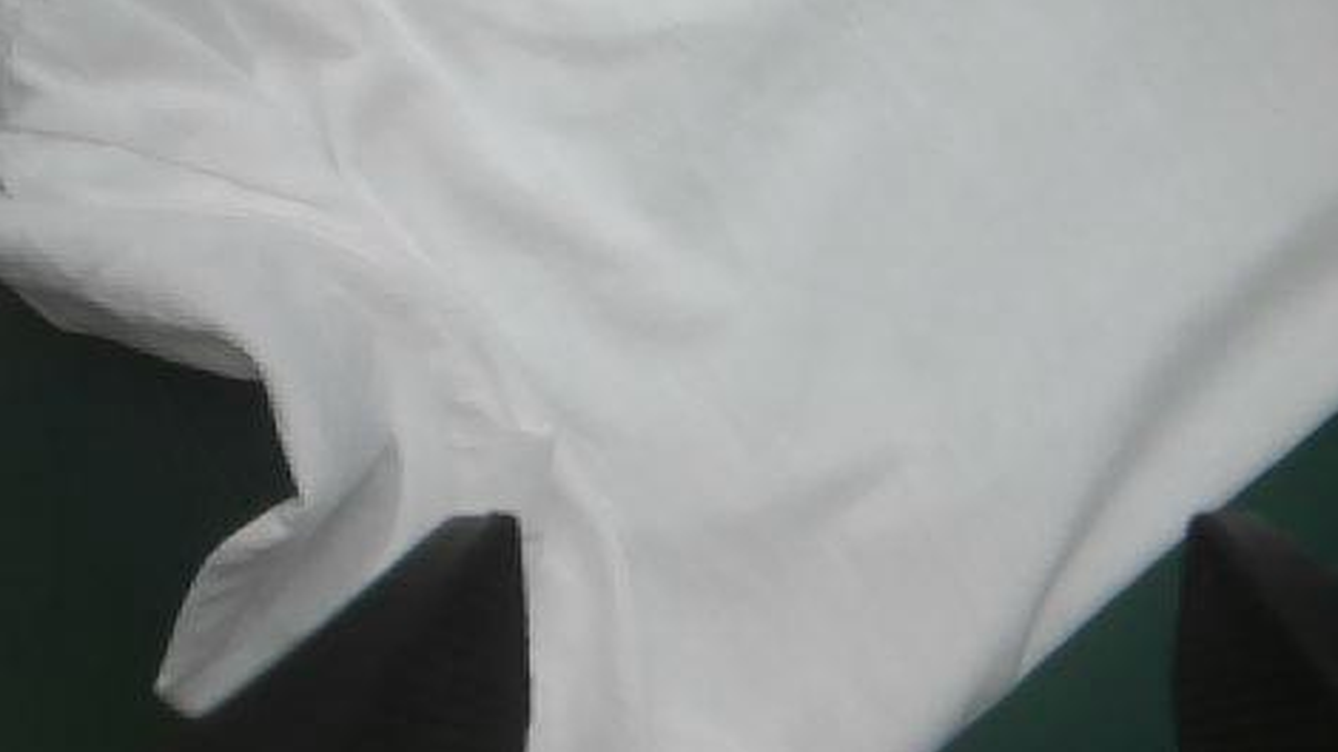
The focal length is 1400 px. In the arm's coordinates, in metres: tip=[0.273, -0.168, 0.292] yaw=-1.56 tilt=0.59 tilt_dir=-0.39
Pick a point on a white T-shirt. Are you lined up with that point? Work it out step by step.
White T-shirt: pixel (815, 121)
Going straight down, the gripper lands at: (632, 544)
Offset right in the image: about 0.046 m
Offset up in the image: about 0.101 m
Image right, in the arm's axes = (cos(yaw), sin(yaw)) = (cos(-1.56), sin(-1.56)) = (0.011, -1.000)
Image up, in the arm's axes = (-sin(yaw), cos(yaw)) = (1.000, 0.011)
Move = offset right * image right + offset up * image up = 0.046 * (0.011, -1.000) + 0.101 * (1.000, 0.011) = (0.102, -0.045) m
New position = tip + move = (0.273, -0.168) + (0.102, -0.045) = (0.375, -0.213) m
Length of the move = sqrt(0.102^2 + (-0.045)^2) = 0.111 m
Lined up (within 0.02 m)? 0.111 >= 0.02, so no
